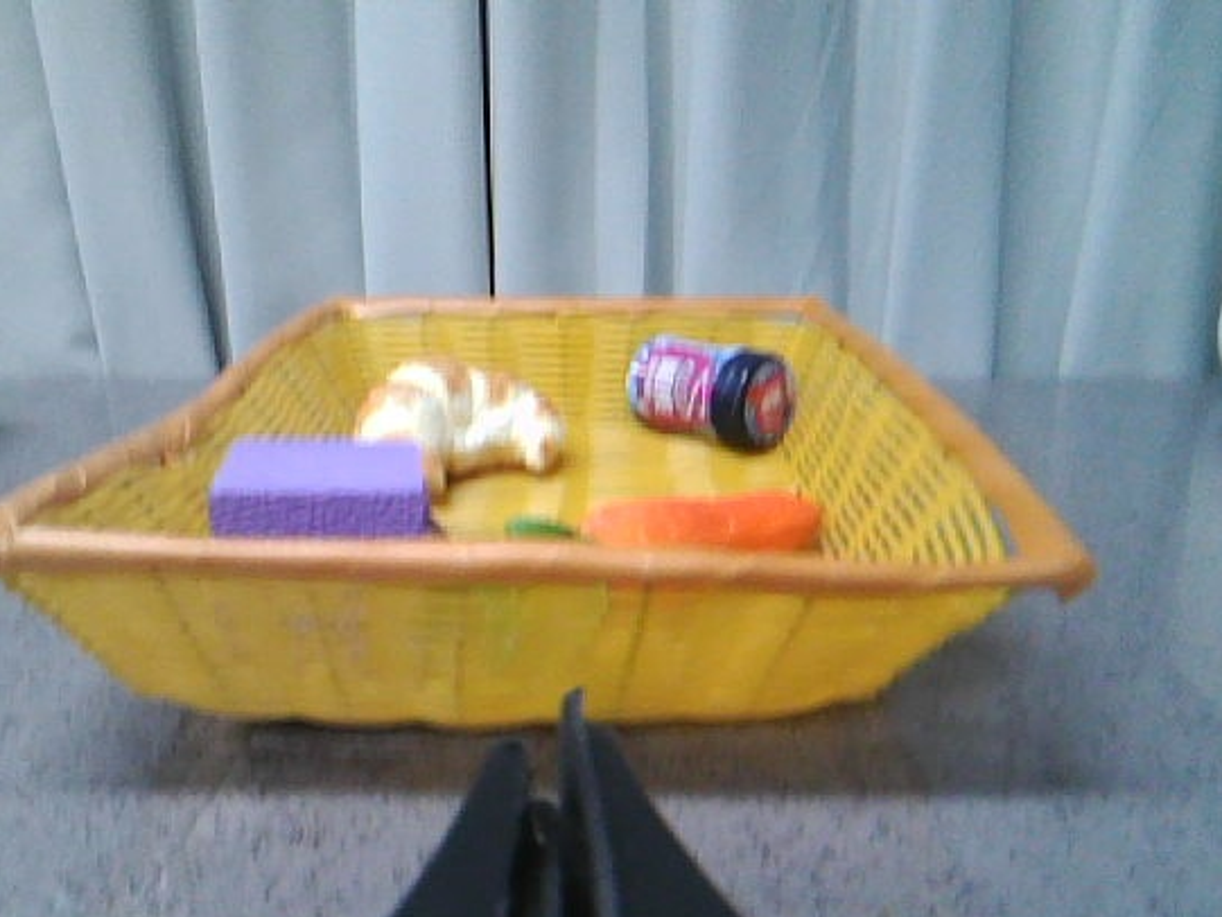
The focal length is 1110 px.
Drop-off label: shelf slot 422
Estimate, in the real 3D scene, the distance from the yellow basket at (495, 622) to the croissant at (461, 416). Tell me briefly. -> About 257 millimeters apart.
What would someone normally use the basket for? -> Holding or carrying things
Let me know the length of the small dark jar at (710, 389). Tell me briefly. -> I'd guess 88 millimeters.
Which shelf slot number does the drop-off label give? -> Slot 422
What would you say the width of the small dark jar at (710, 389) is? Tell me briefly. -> The small dark jar at (710, 389): about 45 millimeters.
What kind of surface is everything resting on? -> A grey, speckled surface
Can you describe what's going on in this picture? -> A yellow basket with an orange-brown rim sits on a grey speckled surface in front of pale blue curtains. Inside it are a purple block, a croissant, a jar with a dark lid and an orange carrot-like item. The dark tips of a gripper reach in from the bottom of the view.
